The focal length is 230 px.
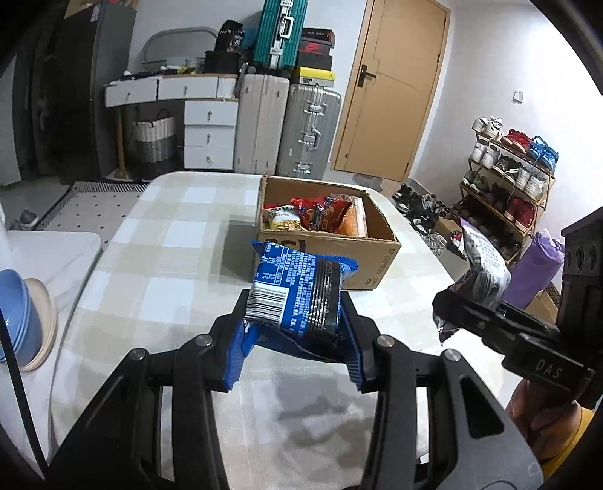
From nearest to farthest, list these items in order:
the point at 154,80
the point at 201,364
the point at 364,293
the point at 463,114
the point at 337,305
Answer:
1. the point at 201,364
2. the point at 337,305
3. the point at 364,293
4. the point at 154,80
5. the point at 463,114

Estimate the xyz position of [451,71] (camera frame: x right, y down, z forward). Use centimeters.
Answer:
(175.6, -187.6, 165.6)

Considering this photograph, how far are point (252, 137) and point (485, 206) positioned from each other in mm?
2072

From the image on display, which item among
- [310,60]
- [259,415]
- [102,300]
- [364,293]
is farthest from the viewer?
[310,60]

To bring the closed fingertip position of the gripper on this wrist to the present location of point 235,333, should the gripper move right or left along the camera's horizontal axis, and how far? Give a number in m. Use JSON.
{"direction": "left", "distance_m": 0.022}

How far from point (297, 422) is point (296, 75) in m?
1.931

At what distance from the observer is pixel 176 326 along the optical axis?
10.63 inches

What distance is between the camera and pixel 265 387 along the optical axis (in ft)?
0.763

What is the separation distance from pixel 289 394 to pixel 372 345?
0.223 meters

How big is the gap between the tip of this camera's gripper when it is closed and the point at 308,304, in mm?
34

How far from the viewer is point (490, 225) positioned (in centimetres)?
146.3

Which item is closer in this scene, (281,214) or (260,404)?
(260,404)

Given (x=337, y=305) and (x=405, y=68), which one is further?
(x=405, y=68)

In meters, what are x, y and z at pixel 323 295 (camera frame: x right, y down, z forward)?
(0.012, 0.027, 0.101)

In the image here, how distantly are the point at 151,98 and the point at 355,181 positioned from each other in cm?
208.9

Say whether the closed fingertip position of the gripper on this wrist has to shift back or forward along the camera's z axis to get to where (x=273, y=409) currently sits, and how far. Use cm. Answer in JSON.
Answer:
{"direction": "forward", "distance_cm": 8.1}

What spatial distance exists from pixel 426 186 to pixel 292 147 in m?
1.780

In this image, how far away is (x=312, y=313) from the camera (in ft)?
0.310

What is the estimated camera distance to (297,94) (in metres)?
1.456

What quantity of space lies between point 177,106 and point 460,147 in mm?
2688

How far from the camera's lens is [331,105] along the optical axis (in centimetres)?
153.6

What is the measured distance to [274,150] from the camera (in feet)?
5.624

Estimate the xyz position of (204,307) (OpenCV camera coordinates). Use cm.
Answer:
(-13.5, 10.4, 30.8)

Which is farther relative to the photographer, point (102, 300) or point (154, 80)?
point (154, 80)

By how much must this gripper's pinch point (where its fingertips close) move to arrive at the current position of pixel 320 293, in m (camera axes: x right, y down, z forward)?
(0.011, -0.009, -0.028)

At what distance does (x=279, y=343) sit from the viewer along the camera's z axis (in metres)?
0.095

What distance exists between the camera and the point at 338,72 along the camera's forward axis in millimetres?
1766
